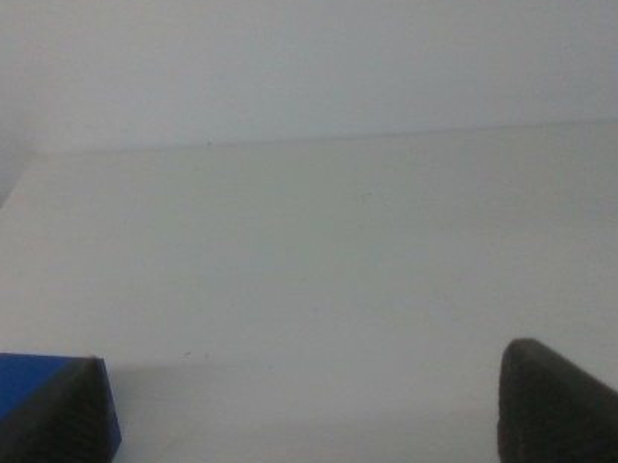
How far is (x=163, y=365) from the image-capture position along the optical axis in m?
0.371

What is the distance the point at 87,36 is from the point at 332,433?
430 millimetres

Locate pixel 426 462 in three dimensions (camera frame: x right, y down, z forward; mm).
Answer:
(53, 104, 307)

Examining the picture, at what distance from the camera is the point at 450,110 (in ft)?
2.098

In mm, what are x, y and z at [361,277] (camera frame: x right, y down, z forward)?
(34, 30, 439)

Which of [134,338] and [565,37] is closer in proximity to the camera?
[134,338]

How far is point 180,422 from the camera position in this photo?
0.334 metres

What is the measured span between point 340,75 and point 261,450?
1.286ft

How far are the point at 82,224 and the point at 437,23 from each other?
1.143 feet

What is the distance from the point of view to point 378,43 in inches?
23.82

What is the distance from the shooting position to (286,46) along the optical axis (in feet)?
1.974

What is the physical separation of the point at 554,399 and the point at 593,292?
0.346 m

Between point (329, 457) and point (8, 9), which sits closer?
point (329, 457)

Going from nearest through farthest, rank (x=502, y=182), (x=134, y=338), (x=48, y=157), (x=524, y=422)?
1. (x=524, y=422)
2. (x=134, y=338)
3. (x=502, y=182)
4. (x=48, y=157)

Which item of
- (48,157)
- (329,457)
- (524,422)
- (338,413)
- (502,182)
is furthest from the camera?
(48,157)

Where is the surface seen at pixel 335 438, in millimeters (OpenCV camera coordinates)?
(13, 98, 320)

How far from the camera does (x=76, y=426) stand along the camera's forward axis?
10.0 cm

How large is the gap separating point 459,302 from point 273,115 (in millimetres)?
298

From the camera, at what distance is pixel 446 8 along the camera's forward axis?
0.592 meters

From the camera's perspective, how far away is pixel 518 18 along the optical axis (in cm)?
60.0

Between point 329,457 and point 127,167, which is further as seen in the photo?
point 127,167

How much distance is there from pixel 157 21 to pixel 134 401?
0.364 metres

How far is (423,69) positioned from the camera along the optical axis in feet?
2.028
